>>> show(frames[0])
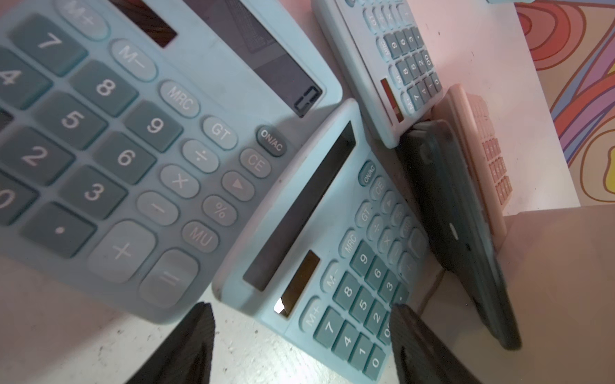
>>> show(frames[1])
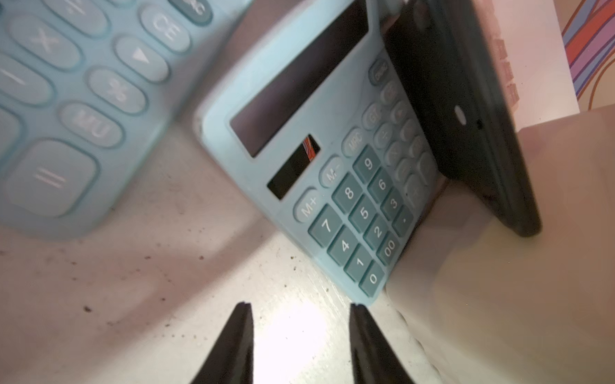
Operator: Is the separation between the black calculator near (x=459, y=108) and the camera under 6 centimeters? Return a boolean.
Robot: False
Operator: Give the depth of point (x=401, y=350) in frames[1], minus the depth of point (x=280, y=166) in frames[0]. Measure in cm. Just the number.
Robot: 4.6
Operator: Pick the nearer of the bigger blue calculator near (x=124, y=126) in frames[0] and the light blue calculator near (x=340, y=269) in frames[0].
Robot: bigger blue calculator
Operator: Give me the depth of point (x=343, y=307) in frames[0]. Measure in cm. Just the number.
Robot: 14.2
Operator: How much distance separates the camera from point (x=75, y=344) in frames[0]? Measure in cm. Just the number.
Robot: 10.3
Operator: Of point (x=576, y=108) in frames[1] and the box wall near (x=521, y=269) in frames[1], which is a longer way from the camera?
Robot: point (x=576, y=108) in frames[1]
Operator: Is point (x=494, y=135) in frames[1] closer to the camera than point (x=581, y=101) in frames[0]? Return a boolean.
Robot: True
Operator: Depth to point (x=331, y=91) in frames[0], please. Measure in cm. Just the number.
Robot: 13.0
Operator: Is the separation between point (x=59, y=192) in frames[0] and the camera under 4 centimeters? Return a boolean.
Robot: False
